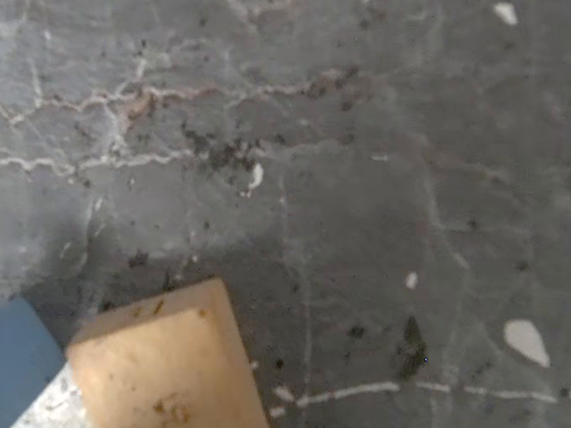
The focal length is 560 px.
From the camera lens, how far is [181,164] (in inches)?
3.68

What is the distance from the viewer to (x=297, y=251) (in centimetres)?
9.6

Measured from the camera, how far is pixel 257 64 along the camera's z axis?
0.091 metres

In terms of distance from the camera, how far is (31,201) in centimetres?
9.5

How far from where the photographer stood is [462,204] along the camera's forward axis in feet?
0.309

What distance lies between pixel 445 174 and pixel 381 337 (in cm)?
2.8

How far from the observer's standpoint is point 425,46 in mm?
90

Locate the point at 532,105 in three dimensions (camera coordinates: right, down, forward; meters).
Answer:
(0.038, -0.016, 0.091)

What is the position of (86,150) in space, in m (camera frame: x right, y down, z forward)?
(-0.035, -0.010, 0.093)

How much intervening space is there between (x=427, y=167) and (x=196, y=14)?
0.146ft

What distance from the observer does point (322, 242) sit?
0.313ft

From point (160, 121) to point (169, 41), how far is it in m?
0.012

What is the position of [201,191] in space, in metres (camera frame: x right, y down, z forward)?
(-0.015, -0.004, 0.094)

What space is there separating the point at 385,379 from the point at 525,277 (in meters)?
0.028

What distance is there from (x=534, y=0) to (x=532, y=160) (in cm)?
2.3

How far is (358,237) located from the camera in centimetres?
9.5

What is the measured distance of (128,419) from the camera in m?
0.086
